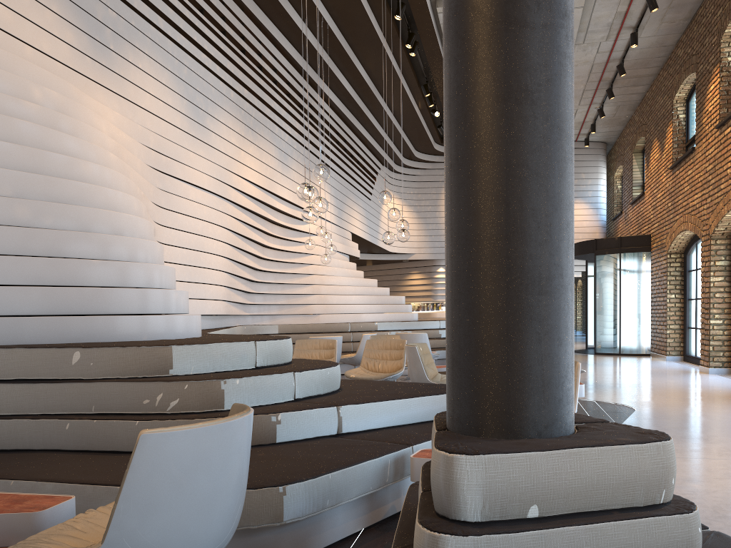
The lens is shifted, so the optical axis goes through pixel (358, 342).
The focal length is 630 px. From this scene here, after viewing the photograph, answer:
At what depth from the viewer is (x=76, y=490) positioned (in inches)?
104

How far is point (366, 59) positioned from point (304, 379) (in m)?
9.59

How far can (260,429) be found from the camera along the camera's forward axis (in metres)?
3.28

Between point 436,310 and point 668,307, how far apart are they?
836cm

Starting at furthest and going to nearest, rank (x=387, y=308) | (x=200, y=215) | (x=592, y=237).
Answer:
(x=592, y=237) → (x=387, y=308) → (x=200, y=215)

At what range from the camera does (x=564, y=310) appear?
5.74 ft

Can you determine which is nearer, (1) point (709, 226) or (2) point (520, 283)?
(2) point (520, 283)

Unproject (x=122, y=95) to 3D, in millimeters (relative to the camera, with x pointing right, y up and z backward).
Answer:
(-2131, 2232, -5690)

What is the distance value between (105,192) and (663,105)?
1258 centimetres

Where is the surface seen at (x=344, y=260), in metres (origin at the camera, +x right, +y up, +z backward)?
(-0.29, 1.72, -13.20)

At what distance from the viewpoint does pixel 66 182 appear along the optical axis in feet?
13.5

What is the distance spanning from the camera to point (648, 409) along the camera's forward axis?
670cm

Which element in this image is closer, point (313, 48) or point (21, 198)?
point (21, 198)

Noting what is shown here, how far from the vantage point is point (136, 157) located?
581 centimetres

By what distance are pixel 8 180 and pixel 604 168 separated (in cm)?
1847

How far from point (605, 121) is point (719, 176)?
8.07 metres

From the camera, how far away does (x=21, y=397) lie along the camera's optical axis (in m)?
3.30

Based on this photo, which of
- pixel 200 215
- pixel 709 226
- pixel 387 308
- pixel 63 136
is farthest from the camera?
pixel 387 308

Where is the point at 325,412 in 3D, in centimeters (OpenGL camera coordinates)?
(-18, -39, -349)

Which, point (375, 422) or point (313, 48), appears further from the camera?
point (313, 48)

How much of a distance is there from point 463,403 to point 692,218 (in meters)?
11.1

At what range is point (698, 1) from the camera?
10390 millimetres

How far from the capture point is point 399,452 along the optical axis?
3.20m
